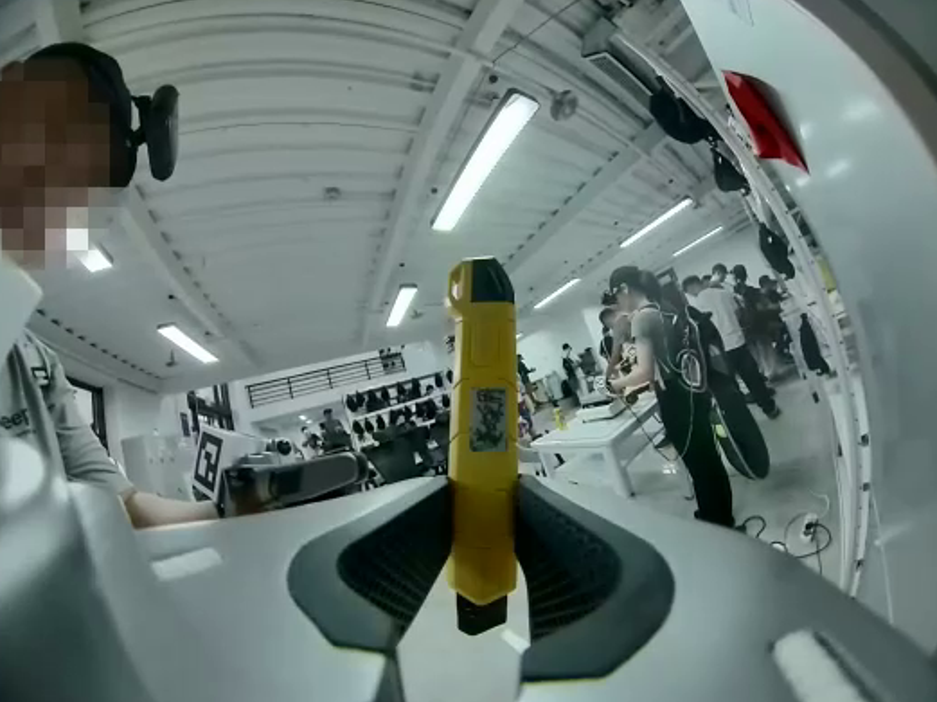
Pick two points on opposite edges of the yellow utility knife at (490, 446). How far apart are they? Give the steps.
Real span: about 2.6 cm
Endpoints: (449, 446), (516, 446)
Apparent span = 516 - 449 = 67 px
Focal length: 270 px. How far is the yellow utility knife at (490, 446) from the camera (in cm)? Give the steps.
Depth = focal length * real span / apparent span = 270 * 2.6 / 67 = 10.5 cm
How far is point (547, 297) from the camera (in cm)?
441.6
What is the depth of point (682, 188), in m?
3.11
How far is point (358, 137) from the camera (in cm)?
140.2
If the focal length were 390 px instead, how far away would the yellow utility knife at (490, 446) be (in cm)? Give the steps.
Depth = focal length * real span / apparent span = 390 * 2.6 / 67 = 15.1 cm
